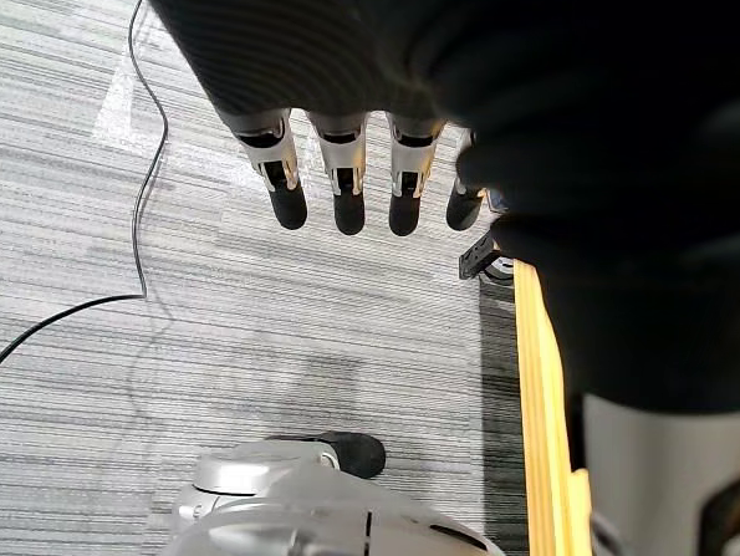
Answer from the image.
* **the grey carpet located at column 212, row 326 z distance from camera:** 566 millimetres
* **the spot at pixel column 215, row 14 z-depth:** 64 millimetres
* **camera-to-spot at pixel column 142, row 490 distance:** 482 millimetres
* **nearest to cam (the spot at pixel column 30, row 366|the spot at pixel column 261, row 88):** the spot at pixel column 261, row 88
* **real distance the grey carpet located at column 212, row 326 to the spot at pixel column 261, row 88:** 543 millimetres
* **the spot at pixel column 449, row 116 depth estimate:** 62 millimetres
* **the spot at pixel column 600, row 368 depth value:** 60 millimetres
